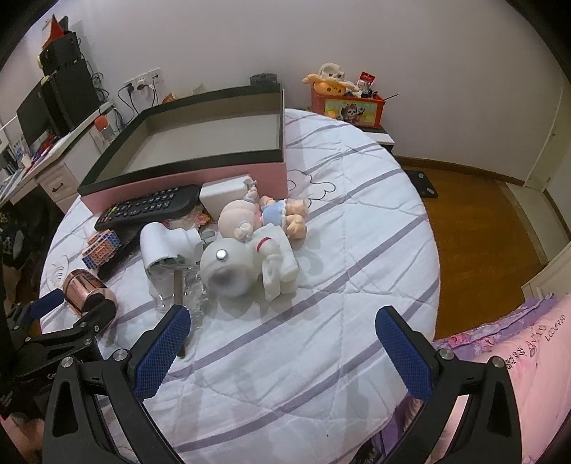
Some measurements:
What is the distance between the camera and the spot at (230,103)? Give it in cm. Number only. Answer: 34.6
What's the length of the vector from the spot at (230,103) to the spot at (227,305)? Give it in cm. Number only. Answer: 34.8
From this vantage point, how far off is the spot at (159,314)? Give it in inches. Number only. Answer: 6.2
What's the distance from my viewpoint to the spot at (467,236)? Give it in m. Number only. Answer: 1.034
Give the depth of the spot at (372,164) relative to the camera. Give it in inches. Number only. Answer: 10.2
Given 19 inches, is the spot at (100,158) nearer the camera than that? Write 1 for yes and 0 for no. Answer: 1
